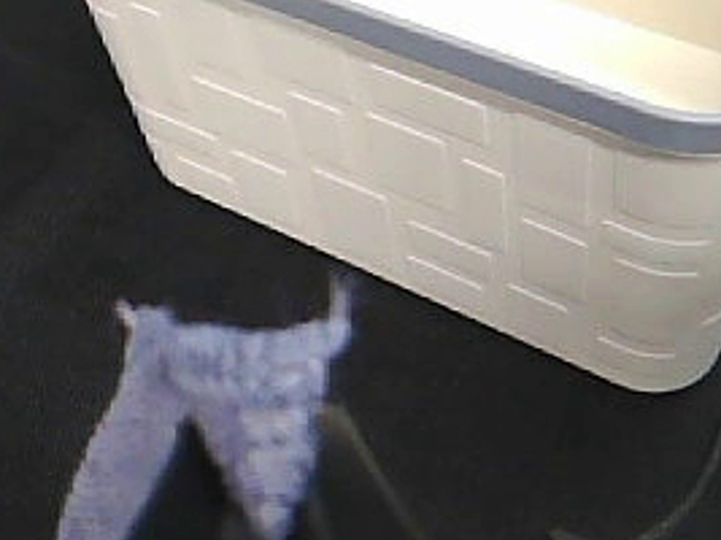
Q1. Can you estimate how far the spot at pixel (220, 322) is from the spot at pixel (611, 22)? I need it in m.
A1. They're about 0.288 m apart.

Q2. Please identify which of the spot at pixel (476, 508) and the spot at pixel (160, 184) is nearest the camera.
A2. The spot at pixel (476, 508), by the look of it.

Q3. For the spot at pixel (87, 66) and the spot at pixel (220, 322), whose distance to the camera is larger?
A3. The spot at pixel (87, 66) is more distant.

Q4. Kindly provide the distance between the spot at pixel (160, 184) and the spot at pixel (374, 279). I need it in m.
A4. Straight line: 0.135 m.

